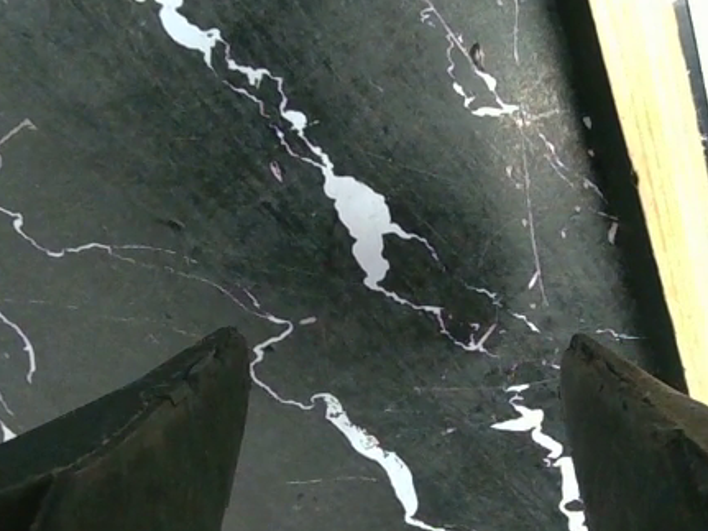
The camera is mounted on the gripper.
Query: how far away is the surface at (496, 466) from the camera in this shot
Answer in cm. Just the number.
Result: 19.0
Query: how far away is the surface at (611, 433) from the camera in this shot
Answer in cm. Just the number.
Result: 10.8
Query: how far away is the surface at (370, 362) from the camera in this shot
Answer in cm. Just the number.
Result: 17.4
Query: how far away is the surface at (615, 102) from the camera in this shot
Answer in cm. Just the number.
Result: 13.0
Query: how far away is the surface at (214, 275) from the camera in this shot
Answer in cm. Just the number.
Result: 16.2
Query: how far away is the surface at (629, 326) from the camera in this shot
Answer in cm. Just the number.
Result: 17.3
